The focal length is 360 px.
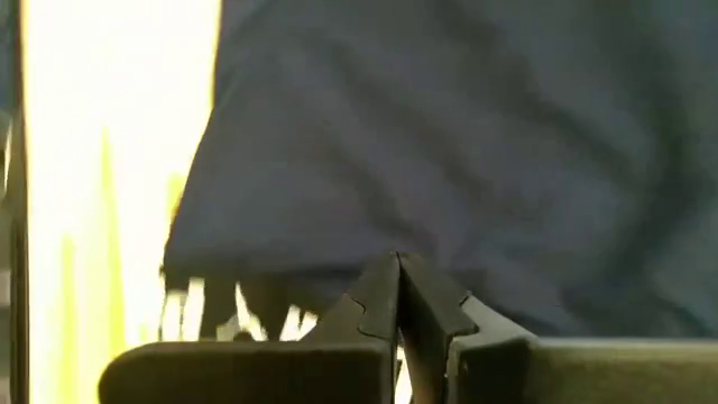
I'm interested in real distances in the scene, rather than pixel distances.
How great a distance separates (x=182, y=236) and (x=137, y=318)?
0.056m

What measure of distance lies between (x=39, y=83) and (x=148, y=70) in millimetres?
120

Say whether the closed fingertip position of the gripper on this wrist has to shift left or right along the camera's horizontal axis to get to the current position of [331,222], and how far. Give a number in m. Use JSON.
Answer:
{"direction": "left", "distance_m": 0.025}

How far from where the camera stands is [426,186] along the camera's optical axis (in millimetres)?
149

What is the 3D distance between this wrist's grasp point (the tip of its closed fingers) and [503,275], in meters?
0.048

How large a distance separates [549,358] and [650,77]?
133 mm

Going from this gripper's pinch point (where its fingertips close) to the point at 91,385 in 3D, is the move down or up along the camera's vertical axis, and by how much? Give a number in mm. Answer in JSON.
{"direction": "down", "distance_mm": 90}

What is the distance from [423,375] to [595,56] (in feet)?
0.414

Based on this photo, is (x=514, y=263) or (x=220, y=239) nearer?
(x=514, y=263)

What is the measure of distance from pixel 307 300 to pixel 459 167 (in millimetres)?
88

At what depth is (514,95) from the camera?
14.0 centimetres

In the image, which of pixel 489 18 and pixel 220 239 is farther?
pixel 220 239

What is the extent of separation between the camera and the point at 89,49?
25.3 centimetres

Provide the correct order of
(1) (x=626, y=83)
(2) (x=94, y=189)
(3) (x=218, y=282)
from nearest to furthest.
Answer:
1. (1) (x=626, y=83)
2. (3) (x=218, y=282)
3. (2) (x=94, y=189)

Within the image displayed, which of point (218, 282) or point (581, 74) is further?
point (218, 282)

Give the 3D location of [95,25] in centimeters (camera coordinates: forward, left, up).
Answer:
(25.3, 19.0, 12.6)

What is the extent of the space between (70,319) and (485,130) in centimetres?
27.0

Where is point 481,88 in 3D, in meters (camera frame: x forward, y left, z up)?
(0.145, -0.047, 0.046)

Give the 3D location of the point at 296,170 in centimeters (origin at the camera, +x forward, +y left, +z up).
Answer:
(17.5, 3.3, 1.6)

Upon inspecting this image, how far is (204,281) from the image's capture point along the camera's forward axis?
0.620 ft

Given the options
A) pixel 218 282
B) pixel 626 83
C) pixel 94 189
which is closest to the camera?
pixel 626 83

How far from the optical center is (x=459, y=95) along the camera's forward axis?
0.485 feet

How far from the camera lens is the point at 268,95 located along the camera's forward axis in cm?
18.6

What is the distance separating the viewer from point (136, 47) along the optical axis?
0.764 feet

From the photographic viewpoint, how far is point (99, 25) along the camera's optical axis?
0.825 ft

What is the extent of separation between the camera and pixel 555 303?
127 millimetres

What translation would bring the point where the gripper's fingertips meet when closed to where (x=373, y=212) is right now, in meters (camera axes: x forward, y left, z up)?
(0.048, 0.007, 0.014)
